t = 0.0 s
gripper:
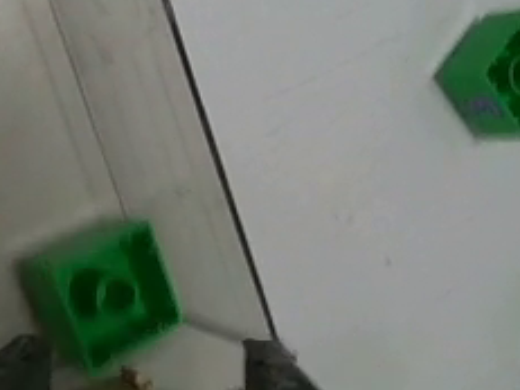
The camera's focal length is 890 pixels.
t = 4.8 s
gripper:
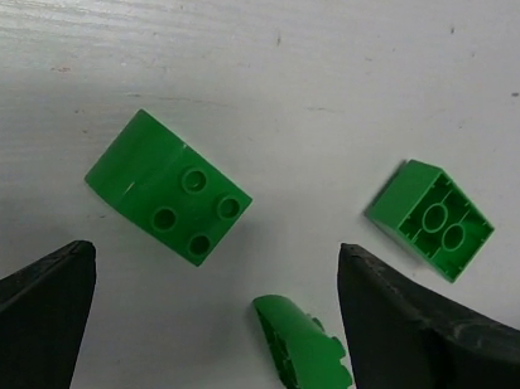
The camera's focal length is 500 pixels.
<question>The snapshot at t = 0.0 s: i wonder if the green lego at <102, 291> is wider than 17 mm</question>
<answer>yes</answer>
